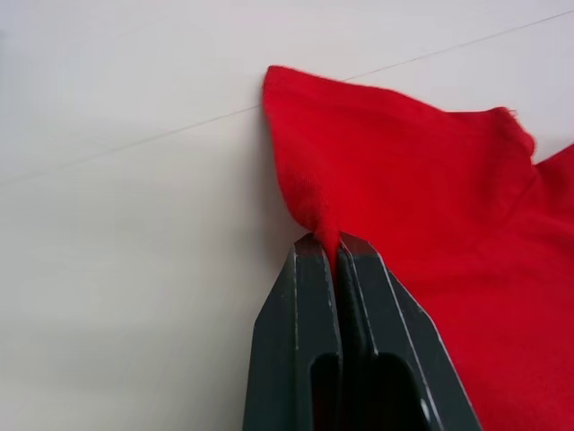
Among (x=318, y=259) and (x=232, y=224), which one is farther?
(x=232, y=224)

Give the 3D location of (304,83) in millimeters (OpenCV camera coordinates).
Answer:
(7, -53, 142)

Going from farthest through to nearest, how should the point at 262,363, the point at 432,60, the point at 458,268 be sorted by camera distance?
1. the point at 432,60
2. the point at 458,268
3. the point at 262,363

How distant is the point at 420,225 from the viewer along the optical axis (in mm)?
111

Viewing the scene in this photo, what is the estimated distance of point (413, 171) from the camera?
4.89 inches

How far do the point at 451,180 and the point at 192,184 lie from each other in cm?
8.9

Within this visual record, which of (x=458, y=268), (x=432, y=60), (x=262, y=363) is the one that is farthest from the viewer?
(x=432, y=60)

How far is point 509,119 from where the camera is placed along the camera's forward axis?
0.454ft

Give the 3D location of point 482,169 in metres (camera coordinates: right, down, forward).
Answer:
(0.070, -0.016, 0.126)

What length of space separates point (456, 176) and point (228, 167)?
80 mm

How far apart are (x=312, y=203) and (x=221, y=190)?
0.105 feet

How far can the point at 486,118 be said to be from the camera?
14.0 centimetres

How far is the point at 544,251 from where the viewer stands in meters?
0.109

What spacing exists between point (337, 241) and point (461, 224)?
0.187 feet

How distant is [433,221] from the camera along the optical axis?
112 millimetres

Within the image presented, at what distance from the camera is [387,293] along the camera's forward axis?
64 millimetres

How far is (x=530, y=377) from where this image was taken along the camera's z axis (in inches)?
3.27

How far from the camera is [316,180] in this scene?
0.106 meters

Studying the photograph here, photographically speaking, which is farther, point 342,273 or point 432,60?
point 432,60

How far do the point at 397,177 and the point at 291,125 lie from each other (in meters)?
0.042

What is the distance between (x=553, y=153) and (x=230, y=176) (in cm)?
12.7

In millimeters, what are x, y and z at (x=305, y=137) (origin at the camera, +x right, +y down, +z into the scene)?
(6, -27, 126)

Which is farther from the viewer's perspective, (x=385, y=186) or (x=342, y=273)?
(x=385, y=186)
